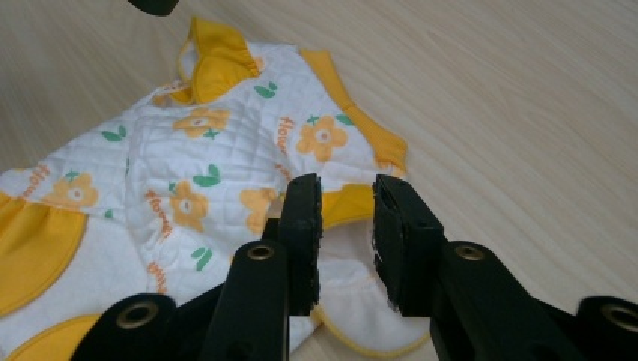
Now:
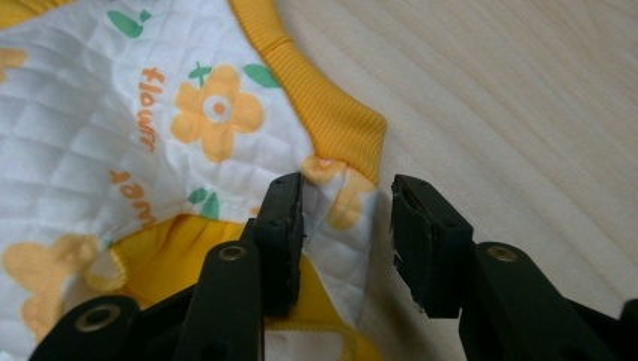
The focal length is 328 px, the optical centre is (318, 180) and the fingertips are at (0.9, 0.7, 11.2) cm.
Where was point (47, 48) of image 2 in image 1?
[234, 109]
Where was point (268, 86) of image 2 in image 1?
[348, 124]
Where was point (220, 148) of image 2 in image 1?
[324, 155]
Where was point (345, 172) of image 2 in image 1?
[392, 166]
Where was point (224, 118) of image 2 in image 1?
[326, 140]
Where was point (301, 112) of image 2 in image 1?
[367, 137]
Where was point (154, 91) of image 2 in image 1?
[288, 128]
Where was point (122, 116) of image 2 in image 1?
[268, 139]
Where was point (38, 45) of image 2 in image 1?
[230, 108]
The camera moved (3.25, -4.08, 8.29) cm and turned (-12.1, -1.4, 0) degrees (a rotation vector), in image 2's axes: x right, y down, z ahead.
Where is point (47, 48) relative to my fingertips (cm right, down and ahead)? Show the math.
Match in image 1: (234, 109)
Lens distortion: small
Without the rotation = (234, 109) rotated by (12.1, 1.4, 0) degrees = (237, 33)
Parallax in x = 237 − 47 = 190 px
Pixels from centre = 237 − 318 = -81 px
Depth = (focal length × move right − pixels from centre × move ahead) / parallax = (328 × 3.25 − (-81) × 8.29) / 190 = (1066 − (-671.49)) / 190 = 1737.49 / 190 = 9.1 cm
Right of the camera = (x − centre x) × depth / focal length = (47 − 318) × 9.1 / 328 = -7.5 cm
Down from the camera = (y − centre y) × depth / focal length = (48 − 180) × 9.1 / 328 = -3.7 cm
From the fingertips = (right, down, depth) − fingertips = (-7.5, -3.7, 9.1) − (0.9, 0.7, 11.2) = (-8.4, -4.4, -2.1) cm
Between the fingers? no
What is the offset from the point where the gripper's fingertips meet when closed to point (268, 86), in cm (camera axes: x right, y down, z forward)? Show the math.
Match in image 1: (348, 124)
Lens distortion: small
Without the rotation = (348, 124) rotated by (12.1, 1.4, 0) degrees = (358, 49)
Parallax in x = 358 − 268 = 90 px
Pixels from centre = 358 − 318 = 40 px
Depth = (focal length × move right − pixels from centre × move ahead) / parallax = (328 × 3.25 − 40 × 8.29) / 90 = (1066 − 331.6) / 90 = 734.4 / 90 = 8.2 cm
Right of the camera = (x − centre x) × depth / focal length = (268 − 318) × 8.2 / 328 = -1.2 cm
Down from the camera = (y − centre y) × depth / focal length = (86 − 180) × 8.2 / 328 = -2.3 cm
From the fingertips = (right, down, depth) − fingertips = (-1.2, -2.3, 8.2) − (0.9, 0.7, 11.2) = (-2.1, -3.0, -3.0) cm
Between the fingers? no
